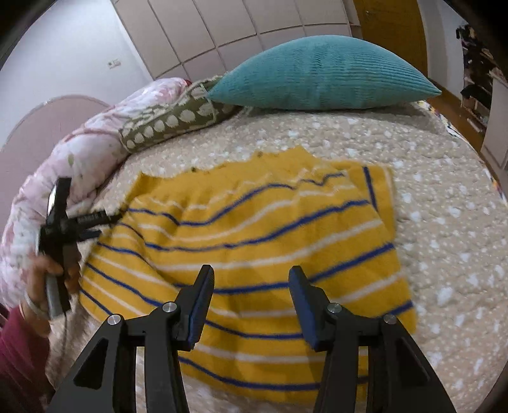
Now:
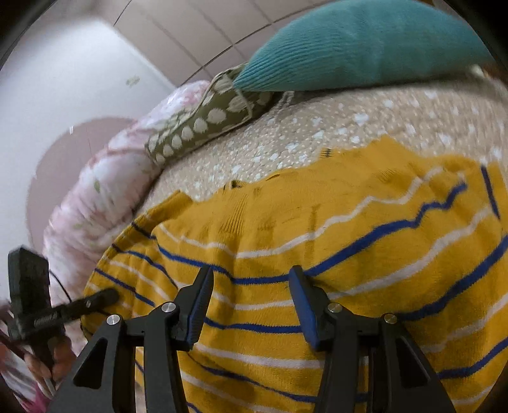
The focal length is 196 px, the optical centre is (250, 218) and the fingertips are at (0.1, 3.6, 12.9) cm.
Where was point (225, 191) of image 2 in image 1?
[186, 174]
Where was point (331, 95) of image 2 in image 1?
[279, 114]
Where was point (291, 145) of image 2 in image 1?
[239, 147]
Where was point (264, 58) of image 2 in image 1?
[234, 79]
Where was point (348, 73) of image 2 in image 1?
[295, 100]
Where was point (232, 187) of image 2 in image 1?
[192, 172]
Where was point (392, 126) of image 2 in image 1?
[314, 141]
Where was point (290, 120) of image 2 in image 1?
[243, 129]
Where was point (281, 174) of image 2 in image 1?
[226, 166]
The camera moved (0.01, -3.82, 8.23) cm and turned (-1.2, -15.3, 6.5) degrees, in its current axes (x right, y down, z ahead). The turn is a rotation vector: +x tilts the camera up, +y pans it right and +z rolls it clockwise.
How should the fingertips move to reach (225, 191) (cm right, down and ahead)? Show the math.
Match in image 1: (186, 174)
Lens distortion: too large to triangulate
Depth ≈ 22.2 cm
Right of the camera = (x - centre x) · depth / focal length = (225 - 250) · 22.2 / 196 = -2.8 cm
Down from the camera = (y - centre y) · depth / focal length = (191 - 218) · 22.2 / 196 = -3.1 cm
From the fingertips = (right, down, depth) - fingertips = (-2.8, -3.1, 22.2) - (0.1, 3.6, 12.9) = (-2.9, -6.7, 9.3) cm
Is that point where the fingertips would close? no
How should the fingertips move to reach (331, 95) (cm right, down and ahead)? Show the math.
Match in image 1: (279, 114)
Lens distortion: too large to triangulate
Depth ≈ 22.6 cm
Right of the camera ≈ 11.9 cm
Down from the camera ≈ -17.9 cm
From the fingertips = (right, down, depth) - fingertips = (11.9, -17.9, 22.6) - (0.1, 3.6, 12.9) = (11.8, -21.5, 9.7) cm
Is that point where the fingertips would close? no
